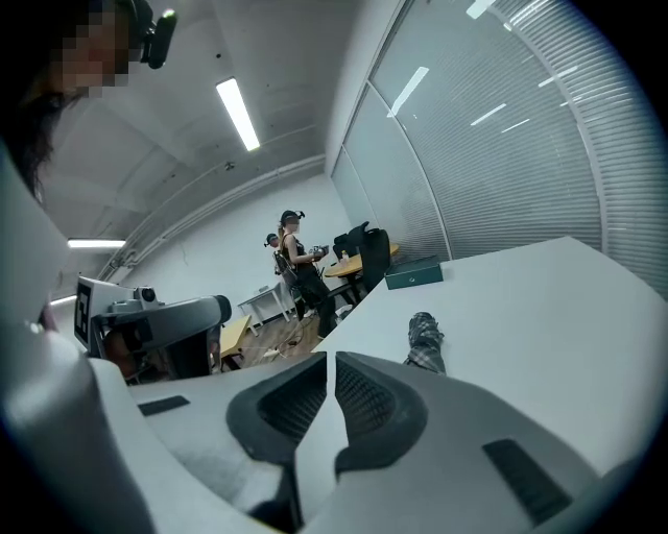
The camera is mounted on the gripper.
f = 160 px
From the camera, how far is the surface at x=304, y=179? 304.5 cm.
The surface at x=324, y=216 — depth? 315.1 cm.
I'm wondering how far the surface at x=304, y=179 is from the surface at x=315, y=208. 68.4 cm.
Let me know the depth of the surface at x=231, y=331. 112.2 cm.
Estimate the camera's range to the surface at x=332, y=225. 318.6 cm.
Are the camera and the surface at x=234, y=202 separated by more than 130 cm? Yes.
